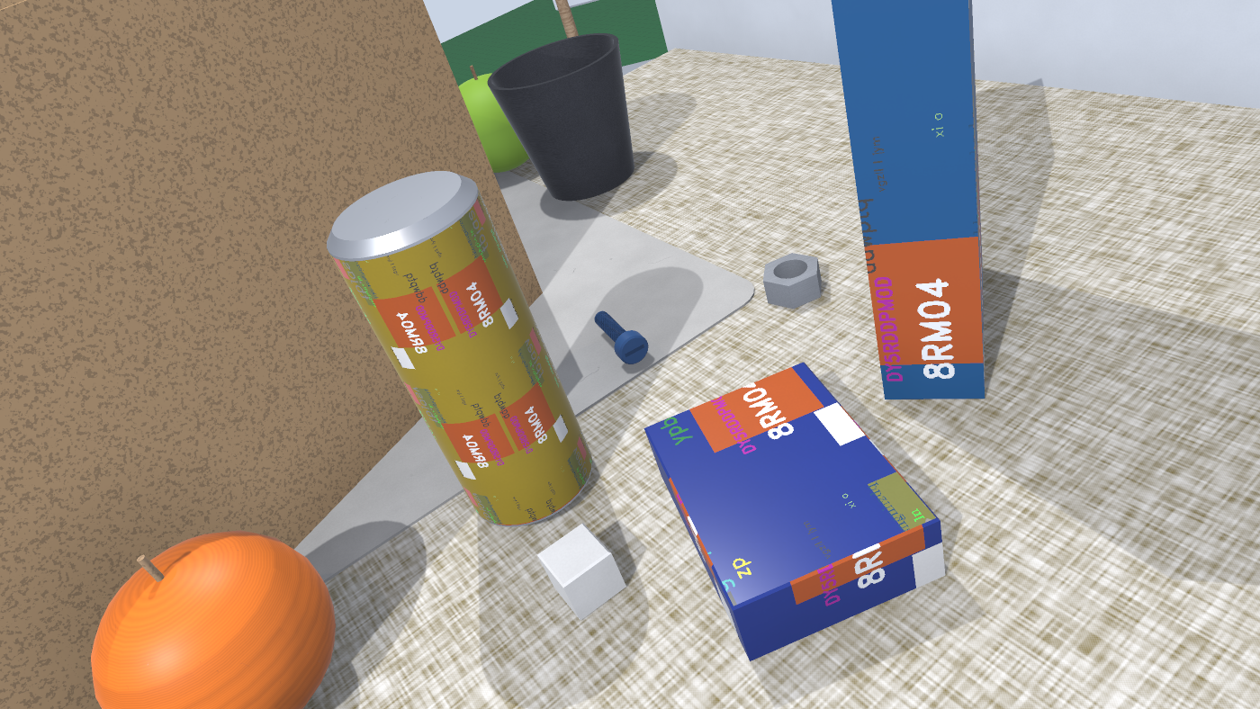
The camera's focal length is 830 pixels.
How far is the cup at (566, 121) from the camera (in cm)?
53.6
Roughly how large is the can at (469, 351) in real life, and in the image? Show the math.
Real size ~ 13.8 cm
Opposite edges: (386, 185), (551, 516)
Apparent size = sqrt((551 - 386)**2 + (516 - 185)**2) = 370 px
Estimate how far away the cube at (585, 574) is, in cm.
29.1
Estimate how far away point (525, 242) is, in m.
0.535
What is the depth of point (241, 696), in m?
0.250
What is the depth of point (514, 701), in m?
0.269
